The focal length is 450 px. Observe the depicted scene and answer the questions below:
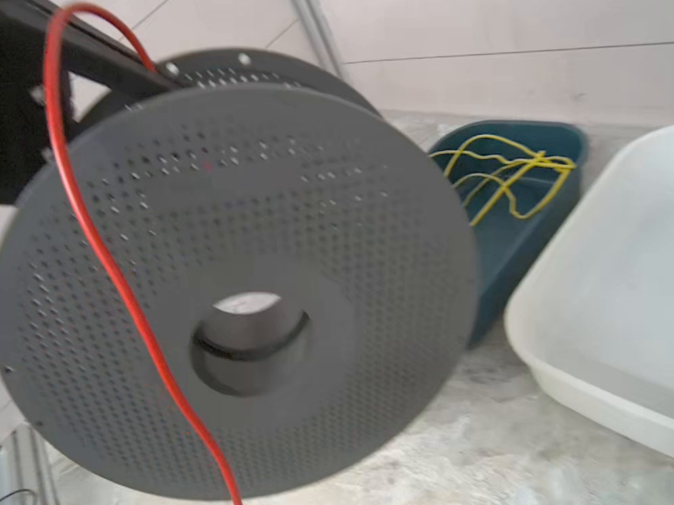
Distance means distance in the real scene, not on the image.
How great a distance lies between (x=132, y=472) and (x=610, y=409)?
27.7cm

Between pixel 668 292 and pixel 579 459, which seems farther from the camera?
pixel 668 292

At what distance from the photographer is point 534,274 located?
0.36m

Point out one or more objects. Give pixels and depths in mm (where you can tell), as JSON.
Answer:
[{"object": "thin yellow wire", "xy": [536, 164]}, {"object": "red-orange wire", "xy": [162, 366]}, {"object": "dark grey perforated spool", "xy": [303, 218], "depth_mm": 162}]

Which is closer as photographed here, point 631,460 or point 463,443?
point 631,460

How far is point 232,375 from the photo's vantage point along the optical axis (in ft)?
0.63

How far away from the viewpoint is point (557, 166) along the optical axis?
16.65 inches

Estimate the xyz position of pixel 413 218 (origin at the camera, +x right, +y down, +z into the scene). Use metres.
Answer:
(0.028, -0.010, 0.175)

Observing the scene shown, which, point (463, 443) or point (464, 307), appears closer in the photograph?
point (464, 307)

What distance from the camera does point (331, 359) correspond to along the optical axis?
0.20 metres

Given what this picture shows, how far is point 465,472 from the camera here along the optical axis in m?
0.35

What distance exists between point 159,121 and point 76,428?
12.5 centimetres

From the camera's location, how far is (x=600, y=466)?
1.032 ft

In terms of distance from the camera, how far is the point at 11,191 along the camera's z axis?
6.42 inches

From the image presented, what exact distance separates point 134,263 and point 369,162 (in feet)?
0.28

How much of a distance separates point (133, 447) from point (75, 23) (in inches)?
6.32

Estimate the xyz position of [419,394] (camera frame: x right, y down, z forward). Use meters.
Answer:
(0.040, 0.068, 0.227)

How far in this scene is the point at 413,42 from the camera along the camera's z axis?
2.269ft
